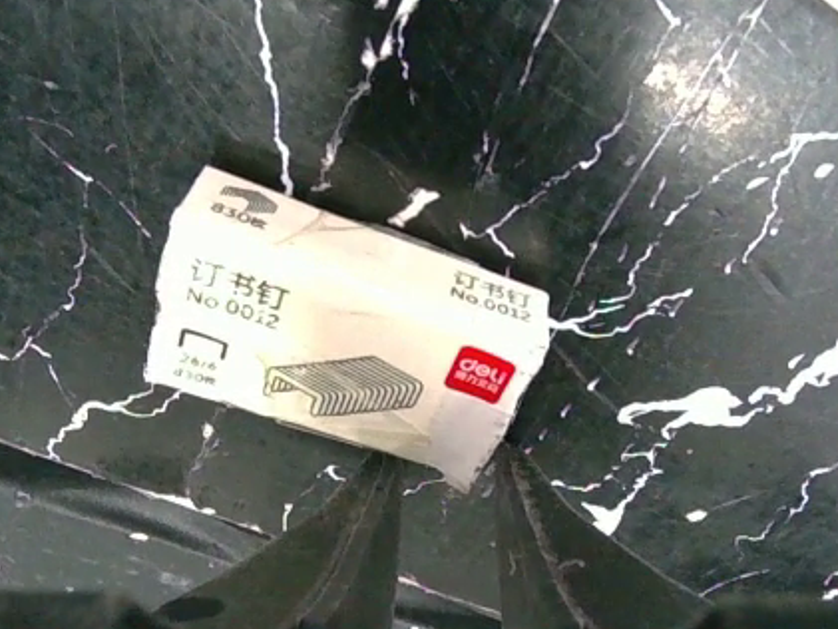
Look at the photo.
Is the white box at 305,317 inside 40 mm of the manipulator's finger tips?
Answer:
No
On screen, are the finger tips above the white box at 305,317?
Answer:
No
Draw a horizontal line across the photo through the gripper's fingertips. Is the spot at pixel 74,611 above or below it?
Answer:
Below
